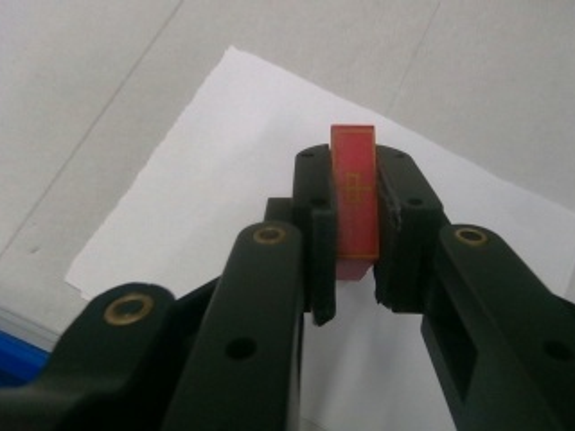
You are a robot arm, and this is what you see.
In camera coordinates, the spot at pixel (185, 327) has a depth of 0.072 meters.
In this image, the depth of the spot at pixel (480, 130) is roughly 0.142 meters.
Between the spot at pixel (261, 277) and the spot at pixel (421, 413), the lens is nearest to the spot at pixel (261, 277).
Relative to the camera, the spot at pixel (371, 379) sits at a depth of 0.120 meters.
